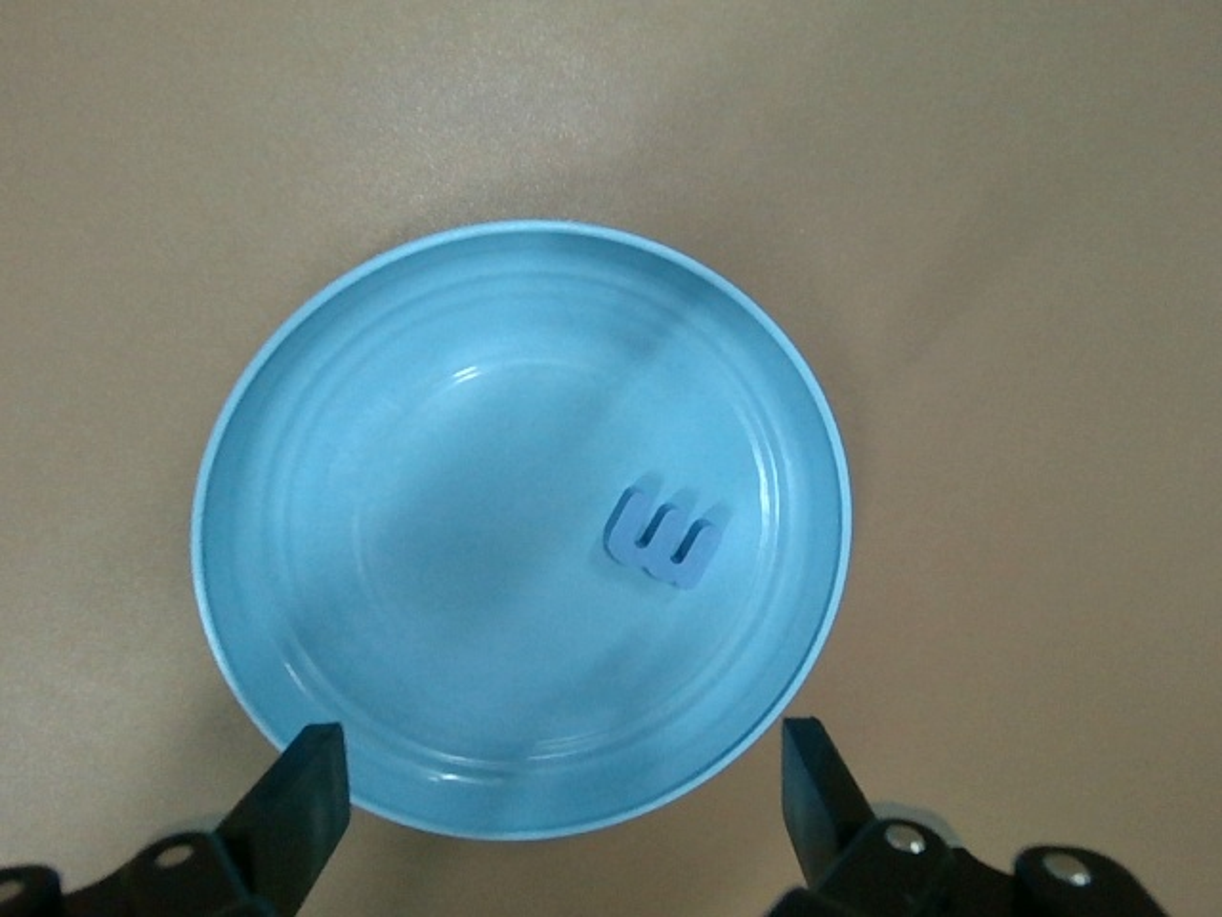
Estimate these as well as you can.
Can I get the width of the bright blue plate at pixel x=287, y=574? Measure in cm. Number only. 19.5
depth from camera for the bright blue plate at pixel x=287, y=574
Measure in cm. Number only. 22.8
